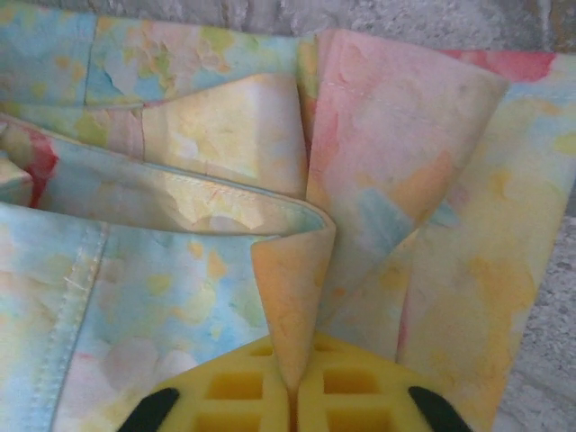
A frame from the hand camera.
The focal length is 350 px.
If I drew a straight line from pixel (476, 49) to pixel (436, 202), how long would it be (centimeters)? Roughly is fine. approx 5 centimeters
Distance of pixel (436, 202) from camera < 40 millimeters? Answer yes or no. No.
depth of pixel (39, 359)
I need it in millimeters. Depth: 99 millimeters.
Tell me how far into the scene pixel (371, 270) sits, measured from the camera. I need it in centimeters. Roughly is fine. It's about 10 centimeters away.
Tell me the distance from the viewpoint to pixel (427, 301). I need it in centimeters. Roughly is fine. Around 10 centimeters.
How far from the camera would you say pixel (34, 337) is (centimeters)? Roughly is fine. That's 10 centimeters.
